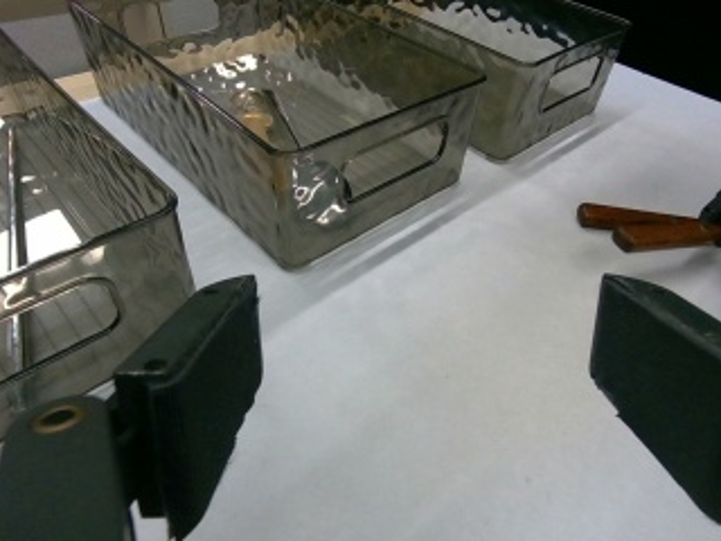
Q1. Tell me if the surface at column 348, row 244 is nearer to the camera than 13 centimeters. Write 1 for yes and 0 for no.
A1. 0

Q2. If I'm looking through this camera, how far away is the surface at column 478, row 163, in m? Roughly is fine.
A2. roughly 0.36 meters

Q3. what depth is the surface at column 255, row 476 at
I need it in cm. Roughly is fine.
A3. roughly 20 centimeters

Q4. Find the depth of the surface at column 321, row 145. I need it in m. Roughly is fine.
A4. roughly 0.23 meters

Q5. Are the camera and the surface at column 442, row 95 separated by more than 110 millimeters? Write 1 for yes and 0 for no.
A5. 1

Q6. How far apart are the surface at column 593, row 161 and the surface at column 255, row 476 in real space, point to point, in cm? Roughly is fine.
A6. roughly 33 centimeters

